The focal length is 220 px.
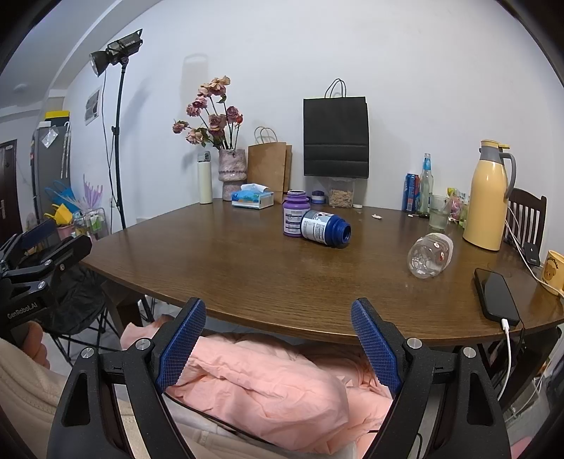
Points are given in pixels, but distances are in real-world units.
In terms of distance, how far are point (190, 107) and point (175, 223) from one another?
0.563 metres

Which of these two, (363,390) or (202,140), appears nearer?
(363,390)

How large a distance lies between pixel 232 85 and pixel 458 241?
114.9 centimetres

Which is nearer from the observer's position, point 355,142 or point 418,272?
point 418,272

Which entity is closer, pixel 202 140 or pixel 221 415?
pixel 221 415

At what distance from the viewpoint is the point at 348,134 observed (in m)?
0.706

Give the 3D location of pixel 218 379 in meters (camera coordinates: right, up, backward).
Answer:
(-0.086, -0.199, -0.253)

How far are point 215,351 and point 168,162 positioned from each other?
1198 mm

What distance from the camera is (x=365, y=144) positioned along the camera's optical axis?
69.3 cm

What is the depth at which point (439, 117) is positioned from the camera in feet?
2.124

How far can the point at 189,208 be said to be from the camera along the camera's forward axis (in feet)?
2.736

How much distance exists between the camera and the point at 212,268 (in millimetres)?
346

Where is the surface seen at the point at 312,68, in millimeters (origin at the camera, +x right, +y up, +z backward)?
(149, 763, -749)

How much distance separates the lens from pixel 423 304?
9.30 inches

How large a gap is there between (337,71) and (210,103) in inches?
25.27

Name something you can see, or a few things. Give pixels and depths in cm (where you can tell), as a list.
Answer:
- wooden counter (246, 269): 34.6 cm
- clear cup (430, 256)
- yellow jug (488, 197)

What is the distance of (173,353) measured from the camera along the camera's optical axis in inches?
2.66

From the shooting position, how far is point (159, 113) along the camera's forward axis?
3.400ft
